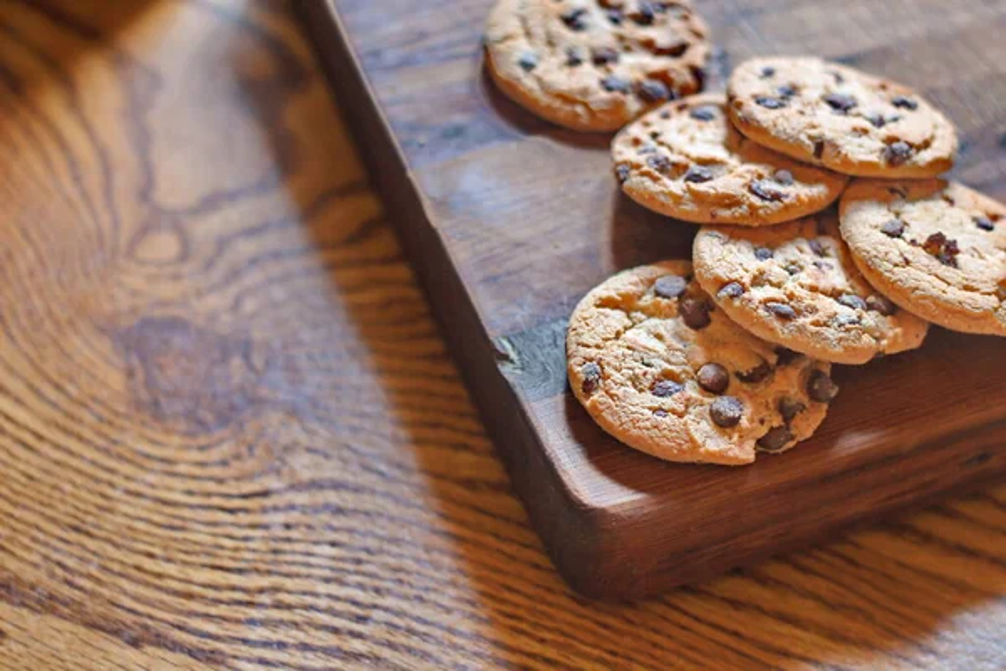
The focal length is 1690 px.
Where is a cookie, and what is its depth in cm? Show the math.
Pixel: (688, 373)
Opposite edges: (570, 319), (815, 426)
Size in the image = √((815 − 570)² + (426 − 319)²) = 267 px
Real size ≈ 6.2 cm
Distance = focal length × real size ÷ size in the image = 1690 × 6.2 ÷ 267 = 39.2 cm
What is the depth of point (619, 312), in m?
0.404
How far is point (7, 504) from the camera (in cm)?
42.4
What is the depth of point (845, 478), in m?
0.400
